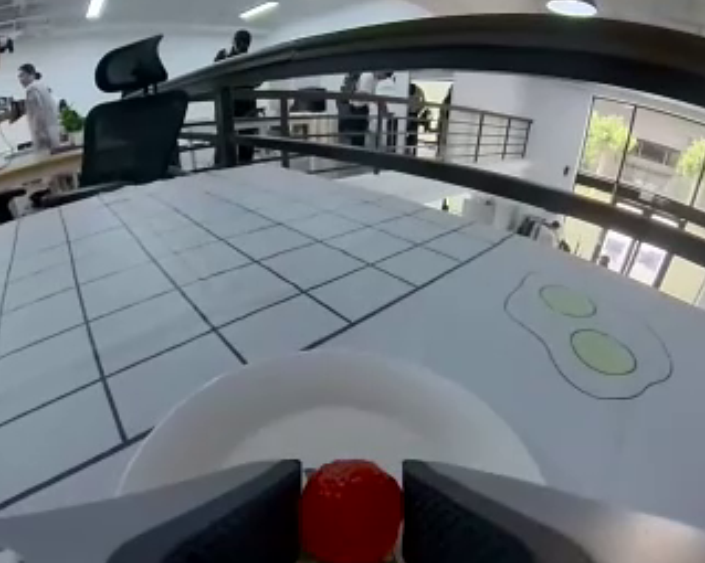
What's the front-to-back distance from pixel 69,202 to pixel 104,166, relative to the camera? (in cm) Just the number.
42

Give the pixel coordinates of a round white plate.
224,425

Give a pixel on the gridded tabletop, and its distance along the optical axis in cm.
89,316, 20 cm

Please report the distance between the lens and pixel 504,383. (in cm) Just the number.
16

